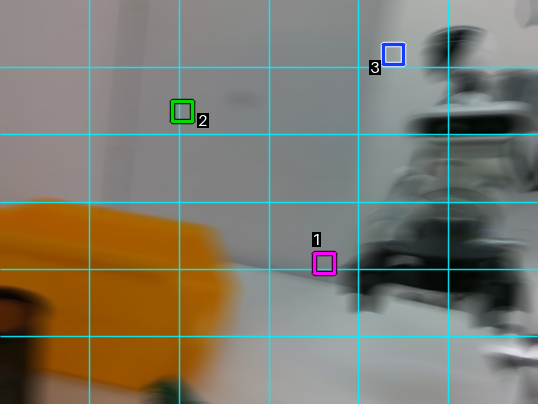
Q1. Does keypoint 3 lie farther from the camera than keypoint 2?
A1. yes

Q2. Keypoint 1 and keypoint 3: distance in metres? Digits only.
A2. 1.754

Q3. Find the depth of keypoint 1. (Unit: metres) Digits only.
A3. 0.825

